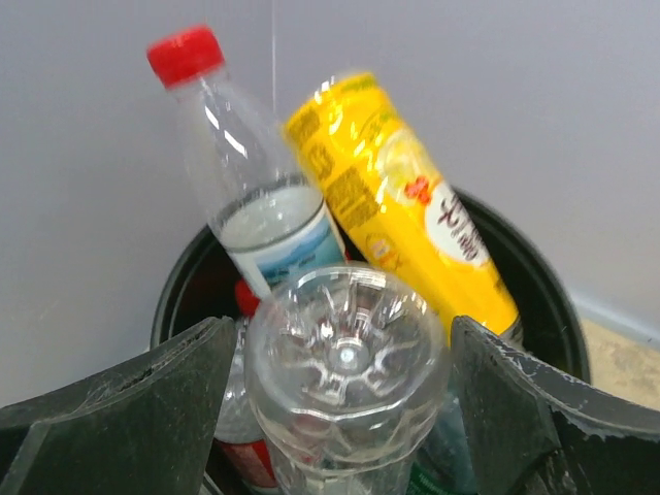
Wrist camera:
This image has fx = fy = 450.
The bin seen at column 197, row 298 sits 13.8 cm from the gripper's fingertips.
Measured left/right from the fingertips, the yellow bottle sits 2.7 cm to the right.
